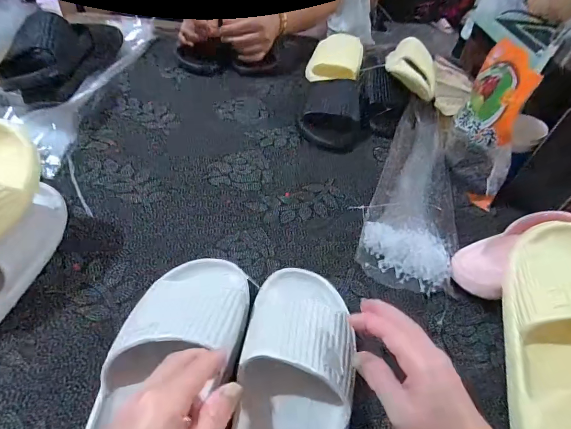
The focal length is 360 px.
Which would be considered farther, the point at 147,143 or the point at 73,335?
the point at 147,143

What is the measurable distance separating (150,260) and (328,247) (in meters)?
0.221

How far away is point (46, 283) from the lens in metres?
0.398

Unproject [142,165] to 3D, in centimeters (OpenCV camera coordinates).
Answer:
(-21.3, -7.3, 54.7)

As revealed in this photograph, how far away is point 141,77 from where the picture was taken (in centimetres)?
69.7

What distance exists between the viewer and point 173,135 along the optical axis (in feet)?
1.985

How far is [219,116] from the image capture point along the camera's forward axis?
25.86 inches

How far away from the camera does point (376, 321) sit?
32.2 cm

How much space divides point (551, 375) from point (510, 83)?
1.197 feet

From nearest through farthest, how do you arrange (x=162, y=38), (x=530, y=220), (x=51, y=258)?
1. (x=51, y=258)
2. (x=530, y=220)
3. (x=162, y=38)

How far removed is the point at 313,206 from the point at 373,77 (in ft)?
1.083

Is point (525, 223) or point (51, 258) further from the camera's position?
point (525, 223)

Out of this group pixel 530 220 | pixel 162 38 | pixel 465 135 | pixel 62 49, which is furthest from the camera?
pixel 162 38

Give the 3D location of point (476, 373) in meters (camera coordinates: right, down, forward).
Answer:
(0.205, 0.170, 0.386)

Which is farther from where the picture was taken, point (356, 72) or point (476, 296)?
point (356, 72)

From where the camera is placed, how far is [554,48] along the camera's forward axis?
0.565 m

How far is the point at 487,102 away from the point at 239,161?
1.237 ft

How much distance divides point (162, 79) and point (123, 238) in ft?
1.258

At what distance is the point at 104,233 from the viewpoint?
1.493 ft

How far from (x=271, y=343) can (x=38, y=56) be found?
0.585 metres

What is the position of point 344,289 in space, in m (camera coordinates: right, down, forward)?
(0.072, 0.091, 0.443)

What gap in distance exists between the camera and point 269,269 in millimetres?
447

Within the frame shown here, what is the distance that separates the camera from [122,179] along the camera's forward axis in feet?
1.711
